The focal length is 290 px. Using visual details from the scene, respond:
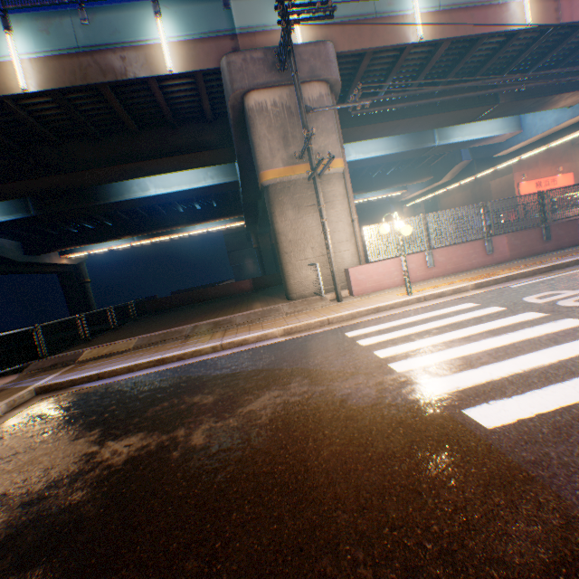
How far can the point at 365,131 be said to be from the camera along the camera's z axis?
1603 cm

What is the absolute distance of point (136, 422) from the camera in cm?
427

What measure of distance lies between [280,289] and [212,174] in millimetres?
9253

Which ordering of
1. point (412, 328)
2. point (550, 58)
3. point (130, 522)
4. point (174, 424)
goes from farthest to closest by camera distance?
point (550, 58)
point (412, 328)
point (174, 424)
point (130, 522)

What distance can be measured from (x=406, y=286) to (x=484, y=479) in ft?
21.8

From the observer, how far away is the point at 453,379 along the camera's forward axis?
11.8ft

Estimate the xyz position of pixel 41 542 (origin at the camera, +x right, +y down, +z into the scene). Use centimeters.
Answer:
(-206, 210, 240)

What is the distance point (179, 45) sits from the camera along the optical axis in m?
10.7

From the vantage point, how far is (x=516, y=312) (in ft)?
18.3

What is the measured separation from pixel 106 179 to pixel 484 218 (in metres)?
17.5

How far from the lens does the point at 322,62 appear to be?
1060 centimetres

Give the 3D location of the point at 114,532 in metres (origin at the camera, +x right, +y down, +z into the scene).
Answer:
(-1.42, 1.97, 2.35)

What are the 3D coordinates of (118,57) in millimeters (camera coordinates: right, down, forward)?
(-6195, -8385, 10461)

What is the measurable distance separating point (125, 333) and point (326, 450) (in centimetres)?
1165

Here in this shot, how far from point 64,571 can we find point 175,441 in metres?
1.48

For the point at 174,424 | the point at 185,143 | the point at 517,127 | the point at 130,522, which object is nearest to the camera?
the point at 130,522

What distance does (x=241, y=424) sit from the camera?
3.60 metres

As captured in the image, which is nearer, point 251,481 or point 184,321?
point 251,481

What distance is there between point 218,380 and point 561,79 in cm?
2449

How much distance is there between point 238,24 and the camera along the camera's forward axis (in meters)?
10.9

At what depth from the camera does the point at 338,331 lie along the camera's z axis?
689 centimetres

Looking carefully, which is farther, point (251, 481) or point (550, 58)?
point (550, 58)

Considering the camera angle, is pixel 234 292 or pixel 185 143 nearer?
pixel 185 143
